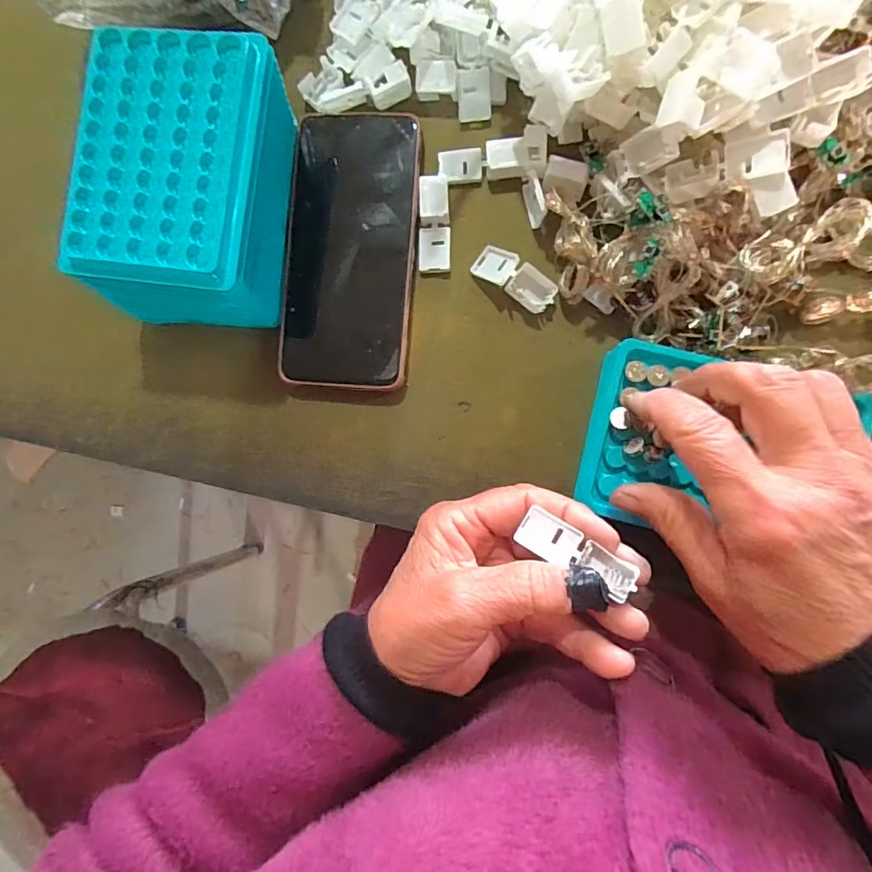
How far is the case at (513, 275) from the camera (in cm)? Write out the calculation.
Endpoints: (478, 255), (554, 304)
True span ≈ 5.3 cm
Span in pixels = √((554 − 478)² + (304 − 255)²) = 90 px
Focal length ≈ 510 px
Distance from the camera = focal length × true span / span in pixels = 510 × 5.3 / 90 = 30.0 cm
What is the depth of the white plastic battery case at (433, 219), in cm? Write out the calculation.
Endpoints: (434, 175), (433, 274)
True span ≈ 6.0 cm
Span in pixels = √((434 − 433)² + (274 − 175)²) = 99 px
Distance from the camera = focal length × true span / span in pixels = 510 × 6.0 / 99 = 30.9 cm
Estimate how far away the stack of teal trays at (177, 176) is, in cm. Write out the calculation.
Endpoints: (177, 31), (177, 323)
True span ≈ 16.4 cm
Span in pixels = 323 − 31 = 292 px
Distance from the camera = focal length × true span / span in pixels = 510 × 16.4 / 292 = 28.6 cm
